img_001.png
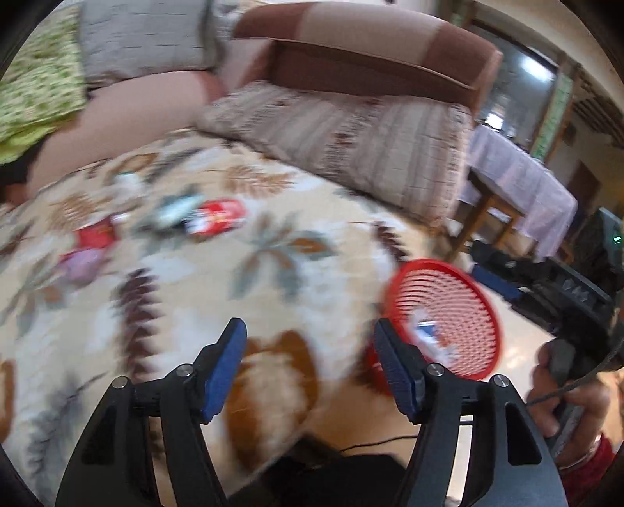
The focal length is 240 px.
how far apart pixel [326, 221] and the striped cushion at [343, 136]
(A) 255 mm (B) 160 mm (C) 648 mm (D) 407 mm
A
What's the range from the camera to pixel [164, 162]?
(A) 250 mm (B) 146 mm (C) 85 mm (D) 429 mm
D
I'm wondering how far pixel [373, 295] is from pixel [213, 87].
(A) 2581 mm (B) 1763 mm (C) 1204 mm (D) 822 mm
D
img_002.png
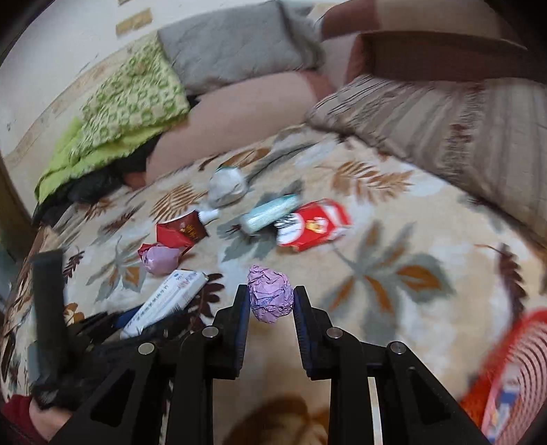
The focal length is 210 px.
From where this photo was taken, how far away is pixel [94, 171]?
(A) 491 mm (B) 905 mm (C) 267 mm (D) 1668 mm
A
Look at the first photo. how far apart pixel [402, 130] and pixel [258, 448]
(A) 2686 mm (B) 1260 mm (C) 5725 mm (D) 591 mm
D
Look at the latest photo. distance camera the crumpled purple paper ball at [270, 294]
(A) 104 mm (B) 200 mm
A
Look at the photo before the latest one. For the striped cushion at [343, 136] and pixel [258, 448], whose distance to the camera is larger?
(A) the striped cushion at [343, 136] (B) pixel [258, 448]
A
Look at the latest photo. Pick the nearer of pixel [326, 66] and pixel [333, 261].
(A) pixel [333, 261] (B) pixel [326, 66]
A
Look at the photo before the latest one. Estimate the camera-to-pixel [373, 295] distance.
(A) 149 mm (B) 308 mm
B
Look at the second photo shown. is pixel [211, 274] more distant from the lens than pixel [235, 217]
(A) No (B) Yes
A
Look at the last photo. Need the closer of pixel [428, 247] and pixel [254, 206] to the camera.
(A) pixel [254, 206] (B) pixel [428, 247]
B
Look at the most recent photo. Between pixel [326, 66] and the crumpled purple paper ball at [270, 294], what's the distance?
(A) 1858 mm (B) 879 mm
B
